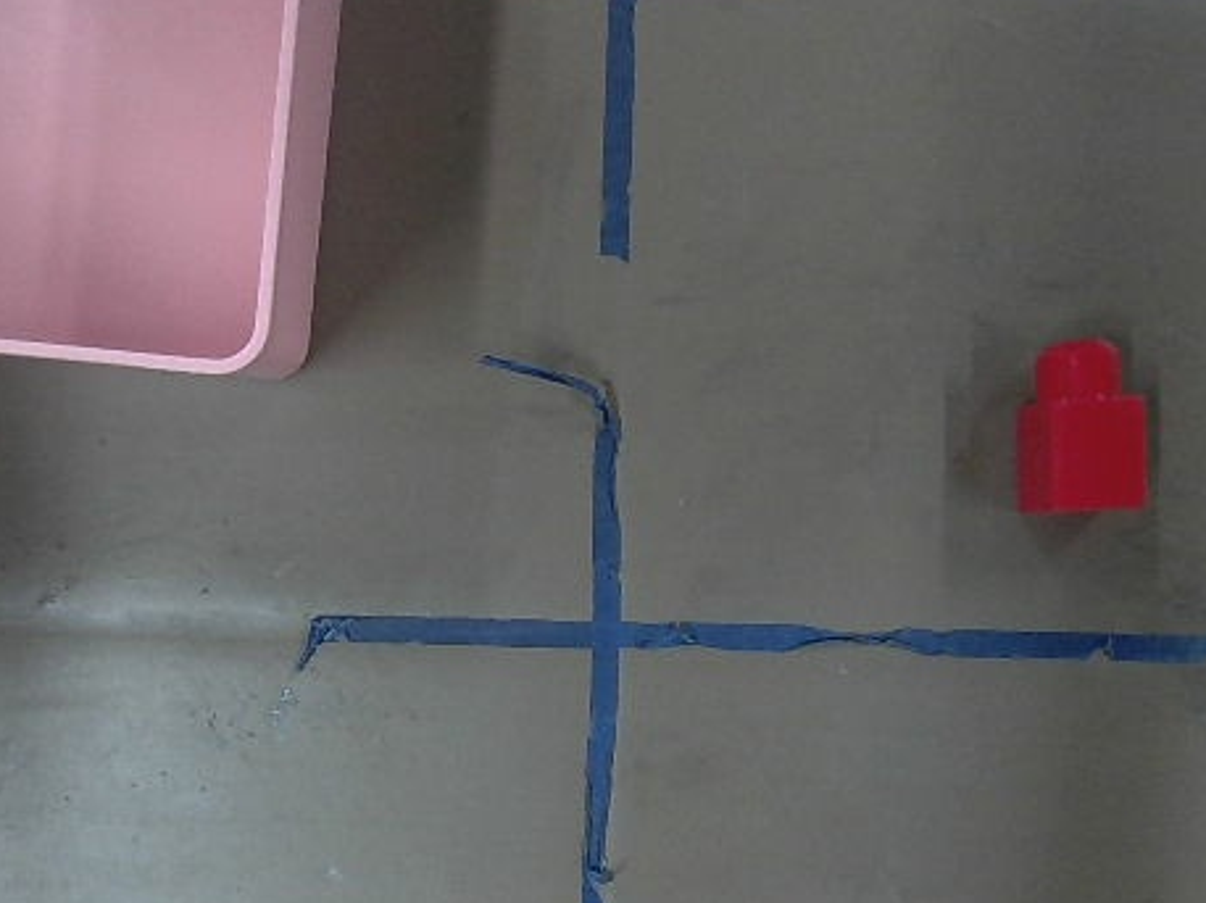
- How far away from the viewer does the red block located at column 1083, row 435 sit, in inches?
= 15.9
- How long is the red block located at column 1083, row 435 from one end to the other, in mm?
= 59
